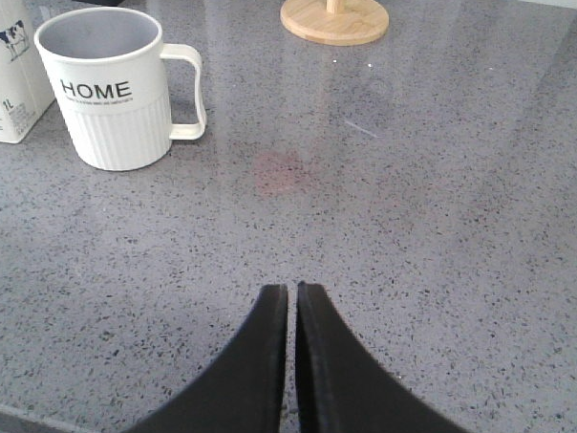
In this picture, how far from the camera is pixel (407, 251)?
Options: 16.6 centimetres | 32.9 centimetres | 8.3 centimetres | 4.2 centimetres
32.9 centimetres
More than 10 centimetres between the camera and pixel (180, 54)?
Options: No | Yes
Yes
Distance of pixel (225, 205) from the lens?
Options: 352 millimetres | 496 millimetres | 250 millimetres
352 millimetres
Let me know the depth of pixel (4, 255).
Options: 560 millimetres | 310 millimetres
310 millimetres
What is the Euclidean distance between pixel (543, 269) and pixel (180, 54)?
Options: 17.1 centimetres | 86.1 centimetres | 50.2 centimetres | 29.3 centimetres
29.3 centimetres
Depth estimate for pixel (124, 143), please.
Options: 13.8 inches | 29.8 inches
13.8 inches
